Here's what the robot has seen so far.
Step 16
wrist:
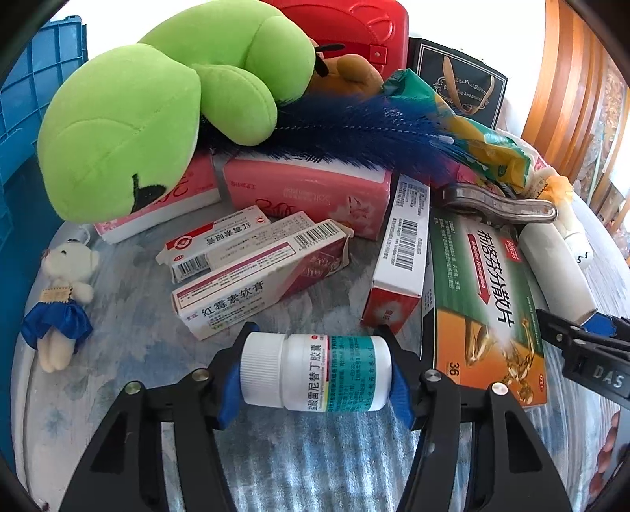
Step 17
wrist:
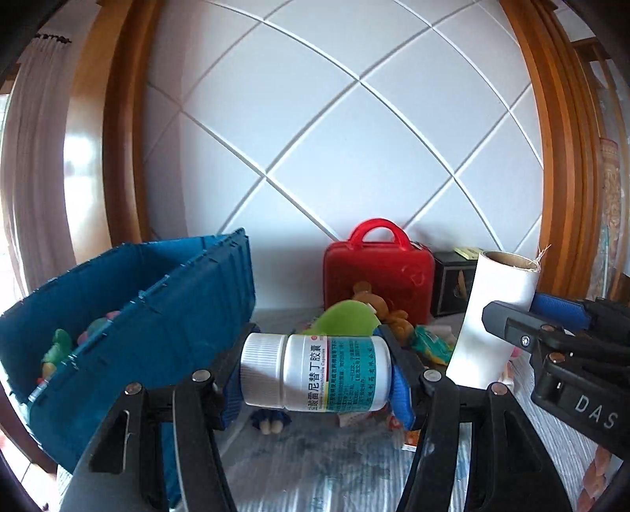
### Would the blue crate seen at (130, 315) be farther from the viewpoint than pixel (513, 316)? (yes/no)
yes

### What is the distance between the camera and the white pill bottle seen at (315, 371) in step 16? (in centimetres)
approx. 8.8 cm

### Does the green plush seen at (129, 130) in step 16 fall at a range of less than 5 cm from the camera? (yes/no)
no

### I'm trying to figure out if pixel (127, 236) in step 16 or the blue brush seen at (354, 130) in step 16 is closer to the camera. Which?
the blue brush seen at (354, 130) in step 16

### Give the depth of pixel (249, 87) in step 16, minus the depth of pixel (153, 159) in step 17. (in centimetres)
-55.3 cm

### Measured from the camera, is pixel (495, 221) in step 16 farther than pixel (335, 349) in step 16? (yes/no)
yes

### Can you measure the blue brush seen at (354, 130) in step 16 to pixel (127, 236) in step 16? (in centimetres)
approx. 20.1 cm

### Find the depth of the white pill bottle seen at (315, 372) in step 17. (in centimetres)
approx. 8.6 cm

